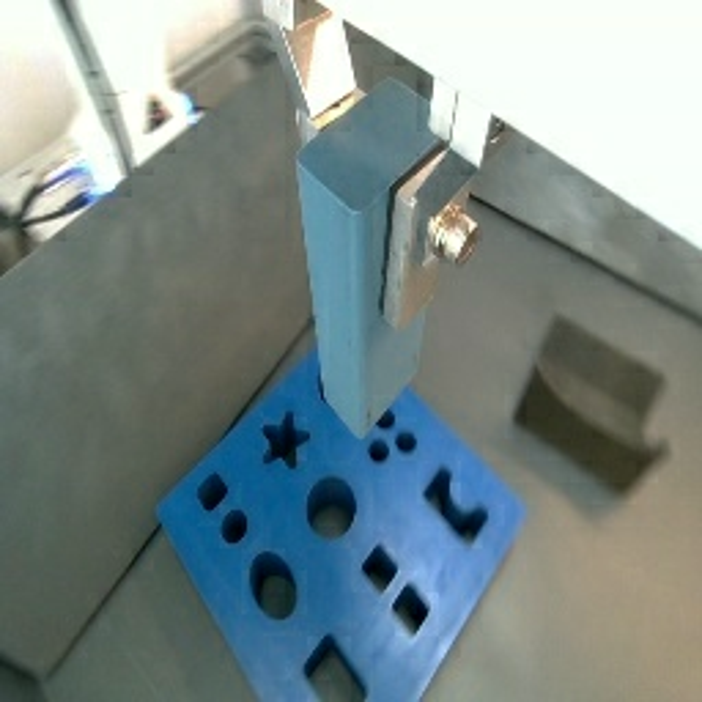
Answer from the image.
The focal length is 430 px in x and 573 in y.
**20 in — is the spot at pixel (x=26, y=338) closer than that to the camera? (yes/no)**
Yes.

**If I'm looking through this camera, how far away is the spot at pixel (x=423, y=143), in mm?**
123 mm.

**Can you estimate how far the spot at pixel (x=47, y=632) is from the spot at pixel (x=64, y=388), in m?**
0.152 m.

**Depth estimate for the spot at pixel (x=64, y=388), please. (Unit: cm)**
36.7 cm.

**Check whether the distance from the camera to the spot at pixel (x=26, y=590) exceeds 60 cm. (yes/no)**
No.

